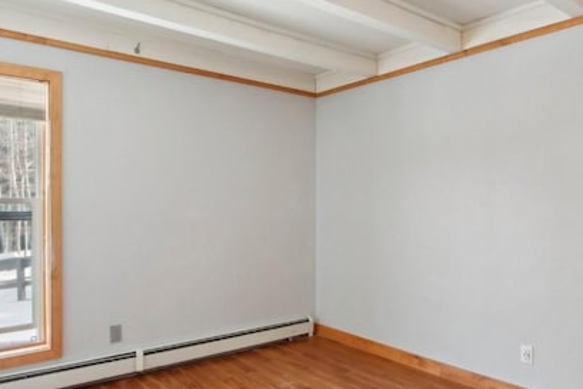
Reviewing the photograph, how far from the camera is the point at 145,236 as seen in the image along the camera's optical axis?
3319mm

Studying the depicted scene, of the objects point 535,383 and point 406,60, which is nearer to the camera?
point 535,383

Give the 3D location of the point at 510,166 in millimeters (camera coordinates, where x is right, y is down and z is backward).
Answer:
(1447, -180, -3024)

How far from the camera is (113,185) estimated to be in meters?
3.18

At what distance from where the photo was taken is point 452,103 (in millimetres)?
3377

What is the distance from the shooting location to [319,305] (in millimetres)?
4384

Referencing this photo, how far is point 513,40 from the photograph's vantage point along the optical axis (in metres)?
3.04

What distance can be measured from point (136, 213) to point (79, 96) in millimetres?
923

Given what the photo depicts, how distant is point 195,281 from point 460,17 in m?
2.78

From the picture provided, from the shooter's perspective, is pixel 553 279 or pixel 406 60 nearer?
pixel 553 279

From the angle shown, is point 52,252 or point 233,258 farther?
point 233,258

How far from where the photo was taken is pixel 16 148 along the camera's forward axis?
288 centimetres

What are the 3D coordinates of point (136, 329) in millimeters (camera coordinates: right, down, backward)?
(-1177, 1024, -3247)

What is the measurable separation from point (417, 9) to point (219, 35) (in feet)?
4.28

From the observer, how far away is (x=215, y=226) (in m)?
3.71

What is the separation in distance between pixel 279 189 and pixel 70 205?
184 centimetres

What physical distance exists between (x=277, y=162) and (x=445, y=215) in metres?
1.56

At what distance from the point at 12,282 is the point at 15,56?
1.49 metres

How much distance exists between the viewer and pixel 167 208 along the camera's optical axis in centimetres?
344

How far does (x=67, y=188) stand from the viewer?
297cm

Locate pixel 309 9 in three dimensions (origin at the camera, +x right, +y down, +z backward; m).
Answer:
(0.11, -1.19, -2.89)
